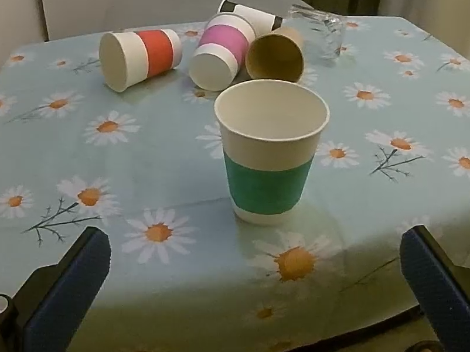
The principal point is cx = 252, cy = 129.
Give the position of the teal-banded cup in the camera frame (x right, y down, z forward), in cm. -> (1.1, -0.6, 26.7)
